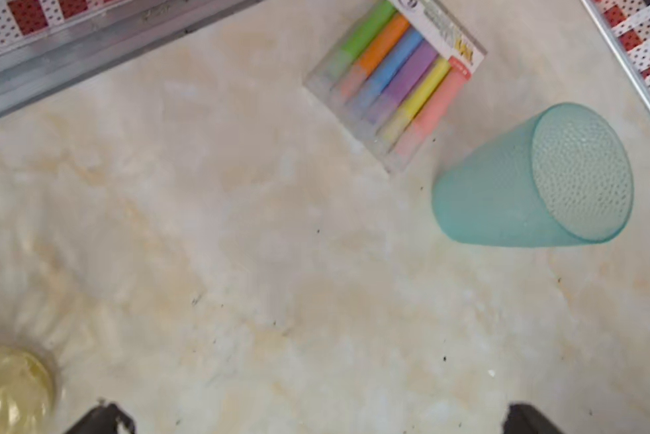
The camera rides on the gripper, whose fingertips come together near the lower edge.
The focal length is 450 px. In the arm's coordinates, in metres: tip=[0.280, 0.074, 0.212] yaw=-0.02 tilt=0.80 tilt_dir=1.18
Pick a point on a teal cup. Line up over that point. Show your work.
Teal cup: at (543, 186)
Going straight down, the gripper lands at: (195, 349)
Offset right in the picture ≈ 0.169 m
Offset up in the picture ≈ 0.083 m
Picture right, in the arm's axes = (cos(yaw), sin(yaw)) = (cos(-0.02), sin(-0.02)) = (1.000, -0.020)
Picture up, in the arm's axes = (-sin(yaw), cos(yaw)) = (0.020, 1.000)
Move = offset right × picture right + offset up × picture up = 0.169 × (1.000, -0.020) + 0.083 × (0.020, 1.000) = (0.171, 0.080) m
Target = tip + move = (0.280, 0.074) + (0.171, 0.080) = (0.451, 0.154) m
Length of the move = √(0.171² + 0.080²) = 0.189 m
Lined up before moving (within 0.02 m)? 0.189 ≥ 0.02, so no
